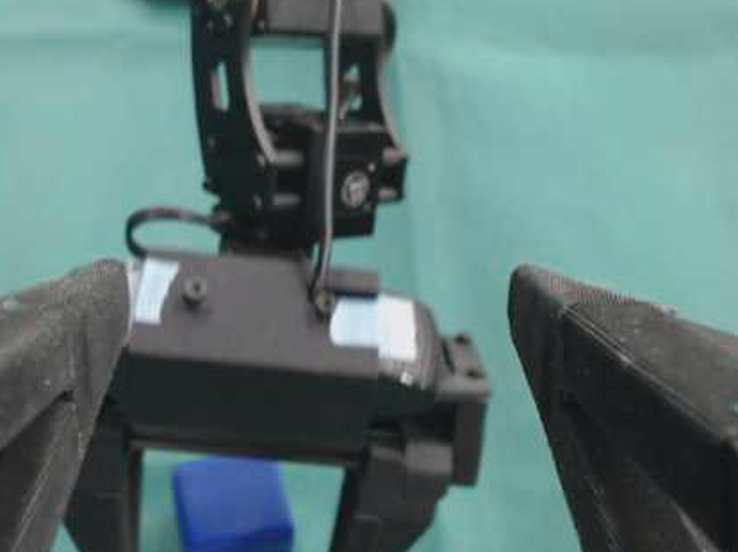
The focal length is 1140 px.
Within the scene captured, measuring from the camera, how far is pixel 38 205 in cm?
53.9

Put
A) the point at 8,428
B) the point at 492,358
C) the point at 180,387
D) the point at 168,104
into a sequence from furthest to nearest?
1. the point at 168,104
2. the point at 492,358
3. the point at 180,387
4. the point at 8,428

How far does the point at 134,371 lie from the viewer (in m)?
0.244

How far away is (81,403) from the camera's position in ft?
0.473

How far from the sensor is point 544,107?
2.019 ft

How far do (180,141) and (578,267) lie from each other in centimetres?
20.8

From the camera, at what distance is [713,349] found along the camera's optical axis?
122 millimetres

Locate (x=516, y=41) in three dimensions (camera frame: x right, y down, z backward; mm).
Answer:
(83, -133, -644)

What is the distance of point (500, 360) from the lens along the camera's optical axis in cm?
51.5

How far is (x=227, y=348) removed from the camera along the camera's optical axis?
245mm

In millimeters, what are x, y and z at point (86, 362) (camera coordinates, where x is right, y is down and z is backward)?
(-36, 11, -144)

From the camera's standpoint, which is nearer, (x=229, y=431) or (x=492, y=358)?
(x=229, y=431)

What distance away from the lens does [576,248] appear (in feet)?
1.835

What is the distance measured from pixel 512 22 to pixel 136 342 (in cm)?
46.0

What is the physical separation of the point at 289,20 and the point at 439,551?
10.04 inches

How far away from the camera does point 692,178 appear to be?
59.6 centimetres

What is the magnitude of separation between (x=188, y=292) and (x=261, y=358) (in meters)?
0.022

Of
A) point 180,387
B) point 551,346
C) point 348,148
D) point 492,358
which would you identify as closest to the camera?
point 551,346

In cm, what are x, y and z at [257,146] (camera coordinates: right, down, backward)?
(-2.8, -3.2, -28.0)

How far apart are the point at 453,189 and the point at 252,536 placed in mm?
248

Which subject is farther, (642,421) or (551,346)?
(551,346)
